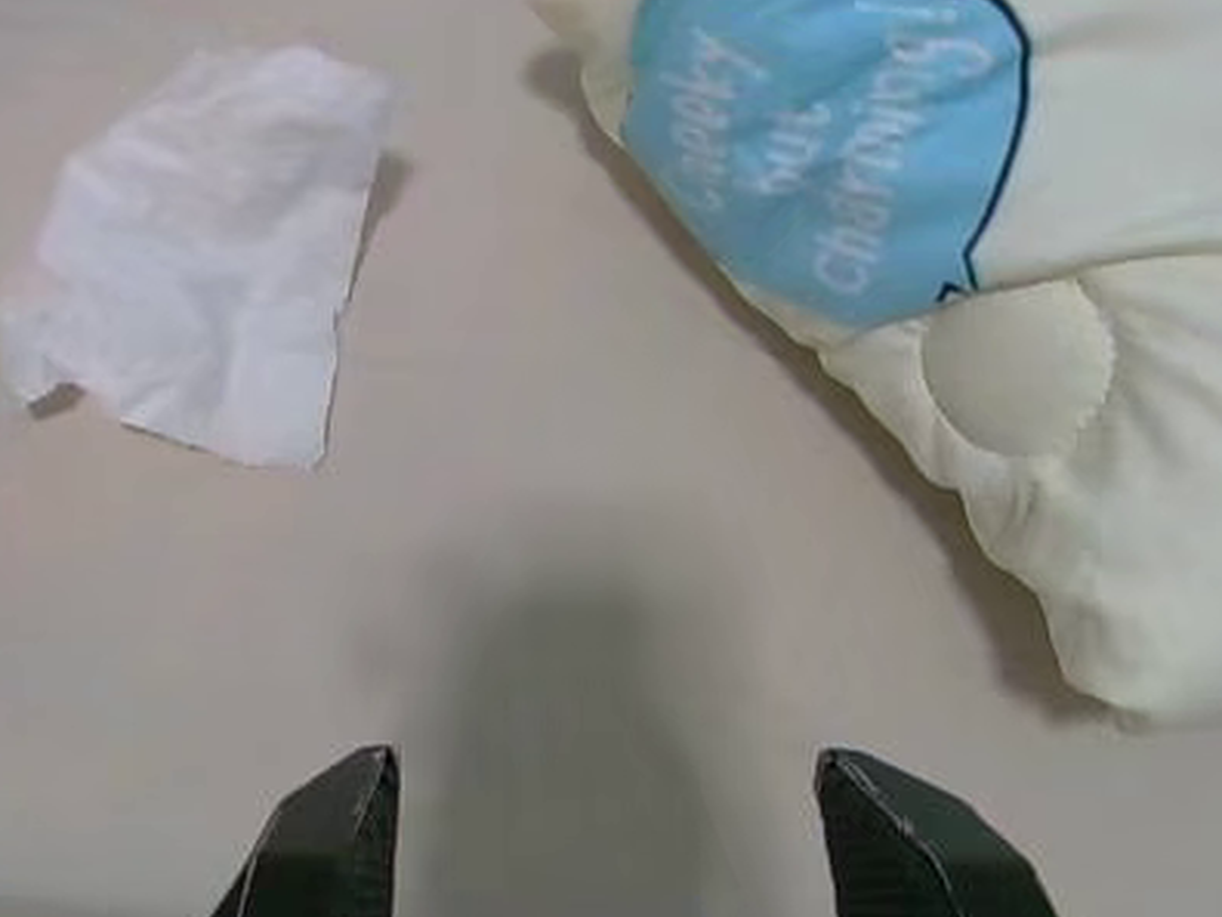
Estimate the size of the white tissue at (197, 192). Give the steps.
Actual size ~ 9.7 cm
Edge pixels: (151, 429), (225, 53)
Apparent size = sqrt((225 - 151)**2 + (429 - 53)**2) = 383 px
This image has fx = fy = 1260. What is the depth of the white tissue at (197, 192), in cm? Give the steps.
Depth = focal length * actual size / apparent size = 1260 * 9.7 / 383 = 31.9 cm
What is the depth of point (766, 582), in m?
0.28
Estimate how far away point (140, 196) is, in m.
0.31
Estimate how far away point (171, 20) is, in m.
0.33
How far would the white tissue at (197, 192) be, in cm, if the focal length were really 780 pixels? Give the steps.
Depth = focal length * actual size / apparent size = 780 * 9.7 / 383 = 19.8 cm
